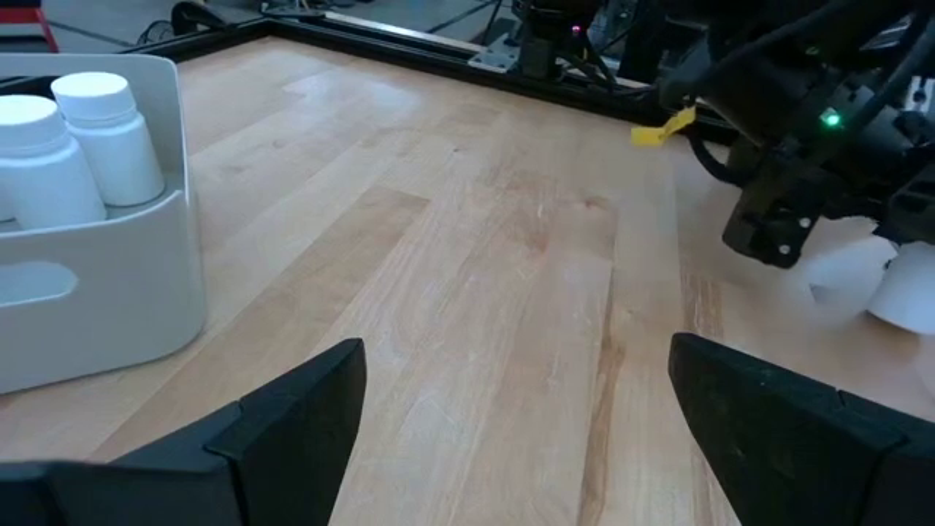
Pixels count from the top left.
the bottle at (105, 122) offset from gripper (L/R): Left by 220 millimeters.
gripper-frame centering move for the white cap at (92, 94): Left by 222 millimeters and up by 58 millimeters.
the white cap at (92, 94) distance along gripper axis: 181 millimeters.
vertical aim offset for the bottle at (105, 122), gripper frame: Up by 43 millimeters.
